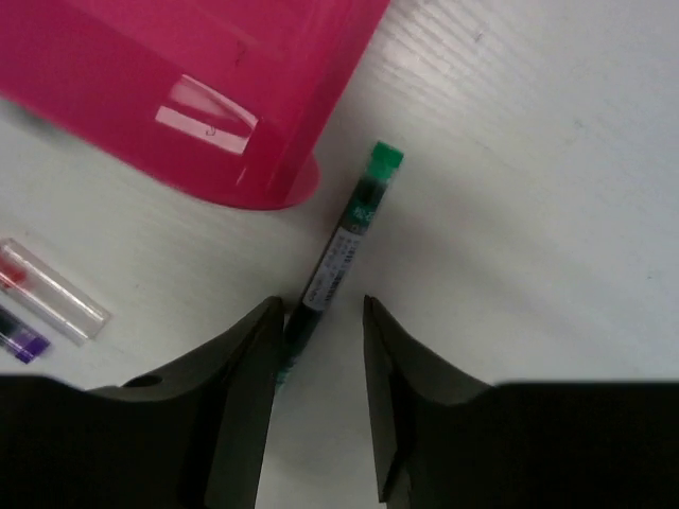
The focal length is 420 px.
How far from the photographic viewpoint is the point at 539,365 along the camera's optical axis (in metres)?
0.16

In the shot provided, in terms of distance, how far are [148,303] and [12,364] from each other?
0.07m

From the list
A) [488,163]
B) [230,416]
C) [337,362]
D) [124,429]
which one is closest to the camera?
[124,429]

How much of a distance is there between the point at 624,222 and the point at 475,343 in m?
0.06

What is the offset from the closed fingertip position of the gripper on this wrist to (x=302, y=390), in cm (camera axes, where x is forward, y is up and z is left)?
(1.4, -3.5, 0.8)

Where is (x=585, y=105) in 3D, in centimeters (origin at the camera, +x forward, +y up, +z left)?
(12.5, 4.7, -7.5)

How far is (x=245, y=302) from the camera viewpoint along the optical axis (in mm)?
151

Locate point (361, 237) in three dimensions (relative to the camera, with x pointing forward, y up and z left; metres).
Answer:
(0.136, 0.008, -0.007)

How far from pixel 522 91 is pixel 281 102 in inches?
2.84

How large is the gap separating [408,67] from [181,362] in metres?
0.10

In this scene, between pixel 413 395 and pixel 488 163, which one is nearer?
pixel 413 395

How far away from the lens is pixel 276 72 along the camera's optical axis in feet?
0.38

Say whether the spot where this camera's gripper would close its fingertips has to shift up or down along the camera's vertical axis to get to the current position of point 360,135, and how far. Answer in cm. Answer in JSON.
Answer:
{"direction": "up", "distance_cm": 5.6}

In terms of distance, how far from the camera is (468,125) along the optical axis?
0.13 m

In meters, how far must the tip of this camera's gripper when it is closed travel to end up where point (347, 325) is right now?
0.01

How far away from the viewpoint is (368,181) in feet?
0.43

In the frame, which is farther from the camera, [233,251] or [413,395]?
[233,251]

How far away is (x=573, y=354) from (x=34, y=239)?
0.20 m

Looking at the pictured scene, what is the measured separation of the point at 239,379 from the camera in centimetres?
8.7

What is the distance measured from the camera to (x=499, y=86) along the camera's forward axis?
0.12 metres

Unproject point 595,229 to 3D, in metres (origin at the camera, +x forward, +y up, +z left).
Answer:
(0.138, 0.010, -0.086)

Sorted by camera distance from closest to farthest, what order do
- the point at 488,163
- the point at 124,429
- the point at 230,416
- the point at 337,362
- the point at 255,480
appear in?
the point at 124,429 → the point at 230,416 → the point at 255,480 → the point at 488,163 → the point at 337,362

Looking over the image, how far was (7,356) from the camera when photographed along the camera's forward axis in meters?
0.16

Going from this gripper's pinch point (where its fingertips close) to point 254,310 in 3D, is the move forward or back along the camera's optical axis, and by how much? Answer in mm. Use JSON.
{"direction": "back", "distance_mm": 19}

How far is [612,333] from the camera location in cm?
15.1

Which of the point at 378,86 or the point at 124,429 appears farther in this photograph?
the point at 378,86

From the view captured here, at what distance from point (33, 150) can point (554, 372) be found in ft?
0.66
